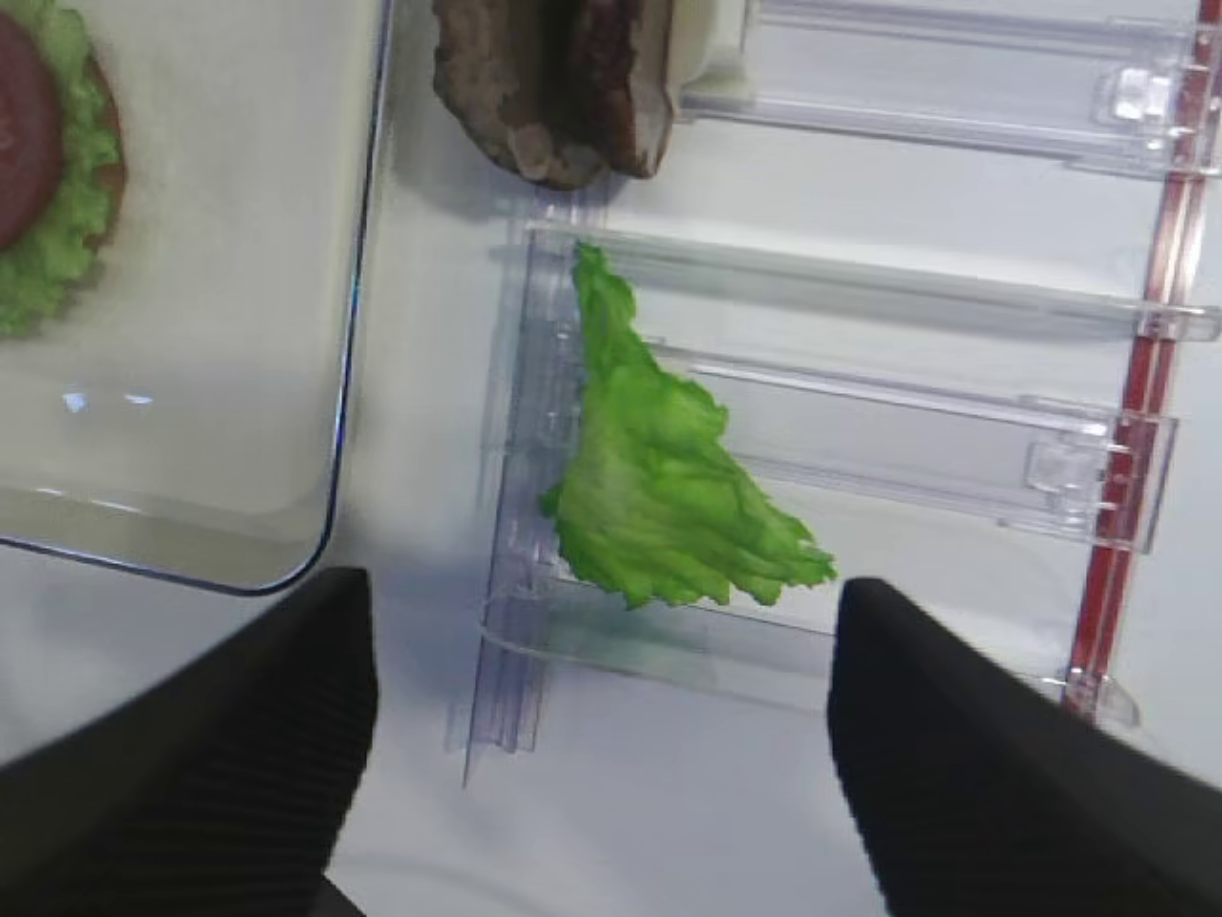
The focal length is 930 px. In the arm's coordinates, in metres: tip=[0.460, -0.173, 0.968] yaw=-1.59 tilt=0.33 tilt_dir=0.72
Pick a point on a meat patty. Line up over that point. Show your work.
Meat patty: pixel (31, 115)
Spot straight below the gripper: (696, 494)
Offset right in the image ≈ -0.203 m
Offset up in the image ≈ 0.093 m
Image right, in the arm's axes = (cos(yaw), sin(yaw)) = (cos(-1.59), sin(-1.59)) = (-0.019, -1.000)
Image up, in the arm's axes = (-sin(yaw), cos(yaw)) = (1.000, -0.019)
Move = offset right * image right + offset up * image up = -0.203 * (-0.019, -1.000) + 0.093 * (1.000, -0.019) = (0.097, 0.201) m
Goal = tip + move = (0.460, -0.173) + (0.097, 0.201) = (0.557, 0.028) m
Length of the move = sqrt(0.097^2 + 0.201^2) = 0.223 m
Lined up before the move (within 0.02 m)? 0.223 >= 0.02, so no
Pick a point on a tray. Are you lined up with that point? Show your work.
Tray: pixel (172, 415)
Spot straight below the gripper: (696, 494)
Offset right in the image ≈ -0.183 m
Offset up in the image ≈ 0.002 m
Image right, in the arm's axes = (cos(yaw), sin(yaw)) = (cos(-1.59), sin(-1.59)) = (-0.019, -1.000)
Image up, in the arm's axes = (-sin(yaw), cos(yaw)) = (1.000, -0.019)
Move = offset right * image right + offset up * image up = -0.183 * (-0.019, -1.000) + 0.002 * (1.000, -0.019) = (0.005, 0.183) m
Goal = tip + move = (0.460, -0.173) + (0.005, 0.183) = (0.465, 0.010) m
Length of the move = sqrt(0.005^2 + 0.183^2) = 0.183 m
Lined up (within 0.02 m)? 0.183 >= 0.02, so no
